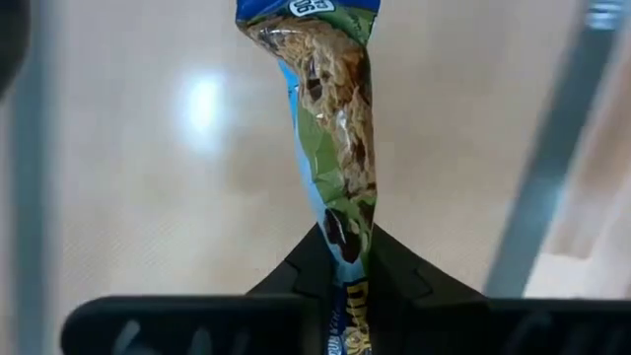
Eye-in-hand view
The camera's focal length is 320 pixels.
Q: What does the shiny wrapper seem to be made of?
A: Thin plastic or foil film
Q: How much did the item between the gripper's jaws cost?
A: The photo doesn't show a price, so I can't tell what it cost.
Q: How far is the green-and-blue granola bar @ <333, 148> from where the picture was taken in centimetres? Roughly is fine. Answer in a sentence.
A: Looking through the camera, the green-and-blue granola bar @ <333, 148> is about 7 cm away.
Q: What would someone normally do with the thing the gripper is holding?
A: Eat it as a snack
